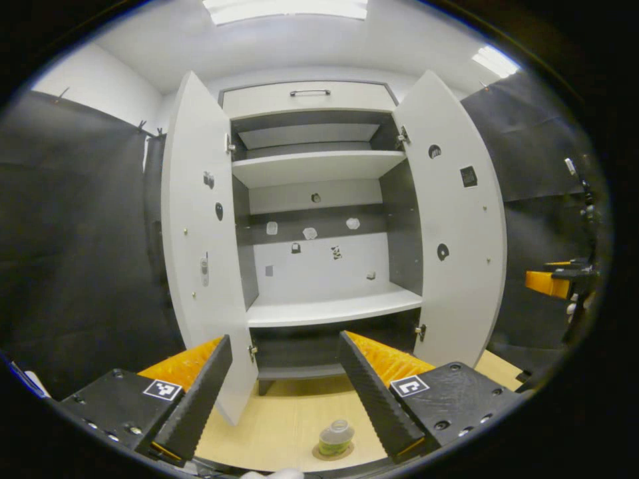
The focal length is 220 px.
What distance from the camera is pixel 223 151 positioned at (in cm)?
39.6

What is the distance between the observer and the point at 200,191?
0.925 ft

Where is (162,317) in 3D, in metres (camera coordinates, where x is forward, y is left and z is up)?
(0.801, 0.784, -0.459)

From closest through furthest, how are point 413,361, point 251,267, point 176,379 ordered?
point 176,379, point 413,361, point 251,267

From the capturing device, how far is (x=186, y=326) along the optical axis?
0.20 m

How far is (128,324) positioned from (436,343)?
45.09 inches

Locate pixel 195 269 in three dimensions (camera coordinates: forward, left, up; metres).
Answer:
(0.249, 0.166, -0.046)

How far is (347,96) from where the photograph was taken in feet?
1.49

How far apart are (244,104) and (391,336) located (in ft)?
3.01

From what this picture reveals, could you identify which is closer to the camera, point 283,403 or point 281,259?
point 283,403

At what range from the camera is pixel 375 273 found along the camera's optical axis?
749mm

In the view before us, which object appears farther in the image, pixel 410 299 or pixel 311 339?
pixel 311 339

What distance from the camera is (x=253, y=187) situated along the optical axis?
2.236ft

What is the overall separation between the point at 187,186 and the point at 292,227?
47.6 cm

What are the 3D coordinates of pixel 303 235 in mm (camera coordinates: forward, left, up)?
(714, 52, 17)

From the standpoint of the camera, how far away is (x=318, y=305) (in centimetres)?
56.6

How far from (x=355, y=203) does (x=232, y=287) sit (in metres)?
0.53

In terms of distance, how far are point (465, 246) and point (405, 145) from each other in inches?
12.86

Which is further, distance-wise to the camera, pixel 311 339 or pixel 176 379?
pixel 311 339

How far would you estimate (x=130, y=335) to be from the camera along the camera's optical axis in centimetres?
57.0

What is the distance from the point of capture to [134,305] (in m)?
0.65

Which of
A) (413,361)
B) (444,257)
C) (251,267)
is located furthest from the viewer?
(251,267)

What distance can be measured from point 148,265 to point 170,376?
3.426 feet
